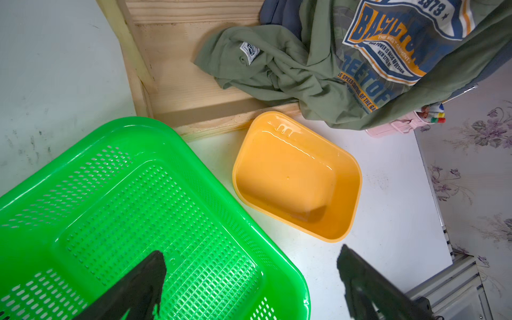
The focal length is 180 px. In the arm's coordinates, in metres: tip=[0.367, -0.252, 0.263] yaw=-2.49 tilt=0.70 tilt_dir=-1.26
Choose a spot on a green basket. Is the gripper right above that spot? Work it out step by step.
Green basket: pixel (127, 197)
Spot straight below the gripper: (218, 214)
Offset right in the picture ≈ -0.146 m
Offset up in the picture ≈ 0.027 m
Picture right, in the arm's axes = (cos(yaw), sin(yaw)) = (cos(-2.49), sin(-2.49)) = (-0.795, -0.606)
Picture up, in the arm's axes = (-sin(yaw), cos(yaw)) = (0.606, -0.795)
Move = offset right × picture right + offset up × picture up = -0.146 × (-0.795, -0.606) + 0.027 × (0.606, -0.795) = (0.132, 0.067) m
New position = tip + move = (0.367, -0.252) + (0.132, 0.067) = (0.499, -0.185) m
Length of the move = √(0.132² + 0.067²) = 0.148 m
Lined up (within 0.02 m)? 0.148 ≥ 0.02, so no
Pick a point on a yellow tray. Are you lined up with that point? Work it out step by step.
Yellow tray: pixel (297, 177)
Spot straight below the gripper: (218, 214)
Offset right in the picture ≈ 0.168 m
Offset up in the picture ≈ 0.065 m
Picture right, in the arm's axes = (cos(yaw), sin(yaw)) = (cos(-2.49), sin(-2.49)) = (-0.795, -0.606)
Picture up, in the arm's axes = (-sin(yaw), cos(yaw)) = (0.606, -0.795)
Move = offset right × picture right + offset up × picture up = 0.168 × (-0.795, -0.606) + 0.065 × (0.606, -0.795) = (-0.094, -0.153) m
New position = tip + move = (0.367, -0.252) + (-0.094, -0.153) = (0.273, -0.405) m
Length of the move = √((-0.094)² + (-0.153)²) = 0.180 m
Lined up (within 0.02 m)? 0.180 ≥ 0.02, so no
